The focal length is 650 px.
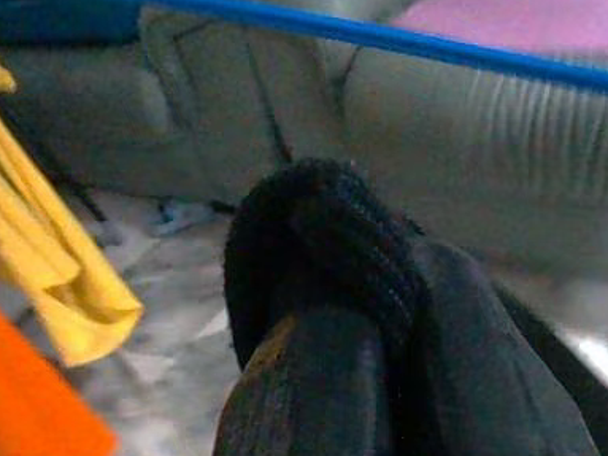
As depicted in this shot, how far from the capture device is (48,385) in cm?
85.0

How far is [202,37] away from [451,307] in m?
1.051

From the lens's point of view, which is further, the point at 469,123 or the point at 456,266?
the point at 469,123

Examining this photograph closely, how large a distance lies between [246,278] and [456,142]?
85.5 centimetres

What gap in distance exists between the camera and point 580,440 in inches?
2.41

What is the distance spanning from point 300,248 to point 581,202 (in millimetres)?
901

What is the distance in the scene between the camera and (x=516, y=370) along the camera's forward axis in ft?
0.210

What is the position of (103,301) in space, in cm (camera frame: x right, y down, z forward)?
(-28.1, 10.3, 91.4)

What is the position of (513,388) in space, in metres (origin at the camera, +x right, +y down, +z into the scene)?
(0.021, 0.016, 0.062)

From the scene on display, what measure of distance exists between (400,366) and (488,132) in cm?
84.5

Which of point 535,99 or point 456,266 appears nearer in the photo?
point 456,266

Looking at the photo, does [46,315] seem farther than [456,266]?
Yes

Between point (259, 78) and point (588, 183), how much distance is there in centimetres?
53.7

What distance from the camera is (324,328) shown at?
67 mm

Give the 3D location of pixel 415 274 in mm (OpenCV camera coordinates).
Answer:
(13, 5, 76)

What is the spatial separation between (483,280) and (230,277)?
3.2 cm

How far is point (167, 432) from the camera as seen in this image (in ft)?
3.370

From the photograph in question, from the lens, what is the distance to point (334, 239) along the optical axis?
0.072 meters

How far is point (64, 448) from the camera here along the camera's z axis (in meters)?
0.887

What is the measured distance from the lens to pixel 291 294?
74 millimetres

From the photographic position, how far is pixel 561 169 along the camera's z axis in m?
0.853
